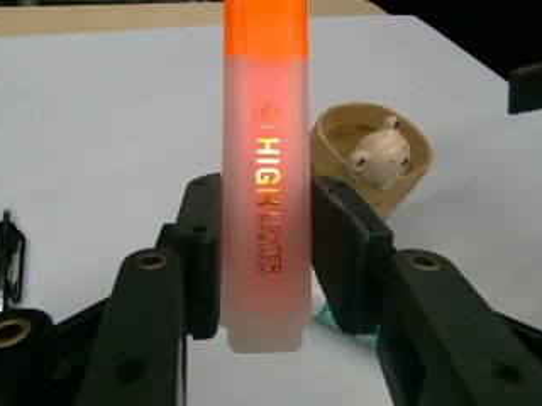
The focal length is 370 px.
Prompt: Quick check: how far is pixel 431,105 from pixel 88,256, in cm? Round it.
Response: Just about 39 cm.

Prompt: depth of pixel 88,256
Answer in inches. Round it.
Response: Roughly 8 in.

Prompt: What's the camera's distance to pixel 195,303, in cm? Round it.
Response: Depth: 8 cm.

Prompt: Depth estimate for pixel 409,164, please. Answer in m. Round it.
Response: Maybe 0.24 m.

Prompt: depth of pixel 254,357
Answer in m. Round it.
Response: Around 0.20 m.

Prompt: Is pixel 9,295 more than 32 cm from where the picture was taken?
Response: No

